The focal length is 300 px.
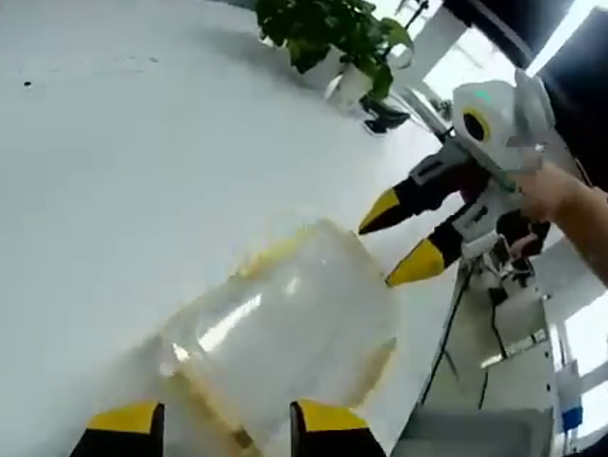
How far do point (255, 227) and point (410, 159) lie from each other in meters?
0.69

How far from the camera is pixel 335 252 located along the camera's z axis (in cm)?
22.4

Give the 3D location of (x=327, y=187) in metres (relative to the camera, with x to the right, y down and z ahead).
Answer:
(0.035, -0.059, 0.433)

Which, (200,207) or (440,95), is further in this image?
(440,95)

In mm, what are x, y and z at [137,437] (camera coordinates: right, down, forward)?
(-47, 62, 63)

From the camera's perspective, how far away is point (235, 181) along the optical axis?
1.058 feet

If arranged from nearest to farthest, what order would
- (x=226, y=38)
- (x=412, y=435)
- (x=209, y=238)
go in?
(x=209, y=238), (x=412, y=435), (x=226, y=38)

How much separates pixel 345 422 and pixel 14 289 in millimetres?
215

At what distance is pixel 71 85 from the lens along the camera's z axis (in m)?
0.26

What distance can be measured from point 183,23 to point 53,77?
44.2 centimetres

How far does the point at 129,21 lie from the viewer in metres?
0.45

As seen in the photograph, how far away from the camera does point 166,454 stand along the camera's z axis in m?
0.14

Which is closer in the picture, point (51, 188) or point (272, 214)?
point (51, 188)

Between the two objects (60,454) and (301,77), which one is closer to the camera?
(60,454)

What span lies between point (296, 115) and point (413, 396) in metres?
0.48

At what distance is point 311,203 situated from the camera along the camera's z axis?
0.39 meters

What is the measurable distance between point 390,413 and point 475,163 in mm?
265

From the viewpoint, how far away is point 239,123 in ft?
1.31

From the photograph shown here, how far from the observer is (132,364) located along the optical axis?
0.16 metres

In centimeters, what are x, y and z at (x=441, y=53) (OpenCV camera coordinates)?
(276.3, -330.2, 451.8)

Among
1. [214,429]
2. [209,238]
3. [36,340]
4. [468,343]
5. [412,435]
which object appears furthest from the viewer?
[468,343]

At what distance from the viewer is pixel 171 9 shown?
2.015ft

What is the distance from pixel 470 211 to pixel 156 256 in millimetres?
253
